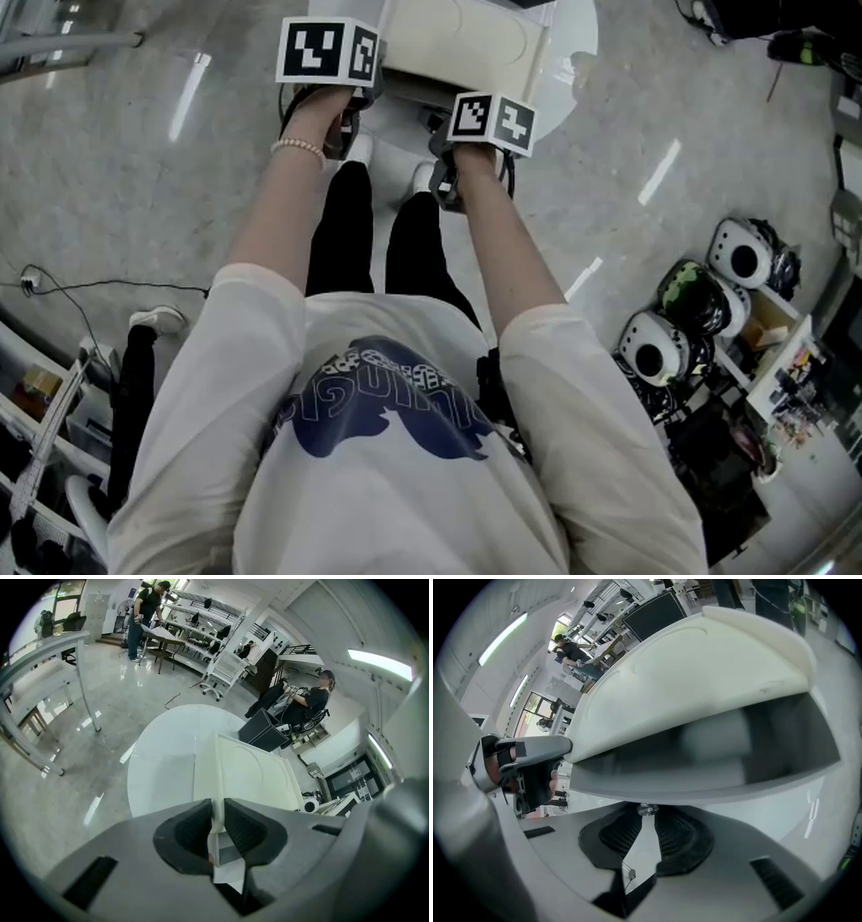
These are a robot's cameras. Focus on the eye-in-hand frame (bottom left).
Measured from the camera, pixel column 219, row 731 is 12 inches away.
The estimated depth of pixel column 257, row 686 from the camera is 153 inches.
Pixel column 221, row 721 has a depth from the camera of 13 inches.
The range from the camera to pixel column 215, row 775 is 5 inches.
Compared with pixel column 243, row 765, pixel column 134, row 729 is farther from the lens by 26 inches.
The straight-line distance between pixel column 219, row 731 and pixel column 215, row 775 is 8 inches.
